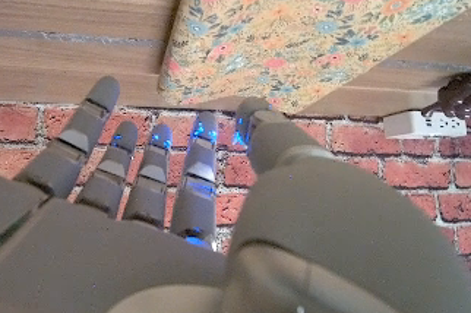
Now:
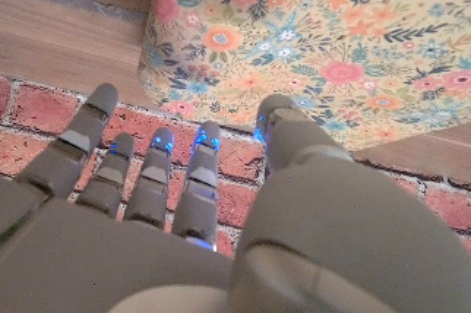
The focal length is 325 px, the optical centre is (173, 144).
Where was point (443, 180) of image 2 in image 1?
[344, 117]
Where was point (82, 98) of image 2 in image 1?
[42, 106]
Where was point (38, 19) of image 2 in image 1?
out of view
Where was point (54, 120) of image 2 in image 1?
[21, 129]
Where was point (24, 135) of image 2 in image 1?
out of view
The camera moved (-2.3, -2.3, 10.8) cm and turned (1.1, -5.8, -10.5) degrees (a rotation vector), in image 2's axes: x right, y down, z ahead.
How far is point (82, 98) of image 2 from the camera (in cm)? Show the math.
In image 1: (42, 106)
Lens distortion: small
Without the rotation = (42, 106) rotated by (-1.1, 5.8, 10.5) degrees = (87, 94)
Disparity in x = 87 - 82 = 5 px, too small to triangulate
Estimated depth ≈ 49.1 cm
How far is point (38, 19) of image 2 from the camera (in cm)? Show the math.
In image 1: out of view, so can't triangulate
Estimated depth ≈ 27.6 cm
